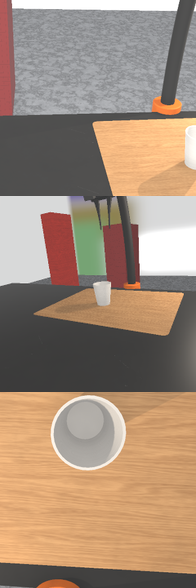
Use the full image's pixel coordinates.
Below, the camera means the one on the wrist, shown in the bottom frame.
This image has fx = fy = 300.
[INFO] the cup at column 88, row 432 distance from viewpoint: 38.8 cm
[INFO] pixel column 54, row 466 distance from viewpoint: 40.6 cm
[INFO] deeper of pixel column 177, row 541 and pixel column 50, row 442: pixel column 177, row 541
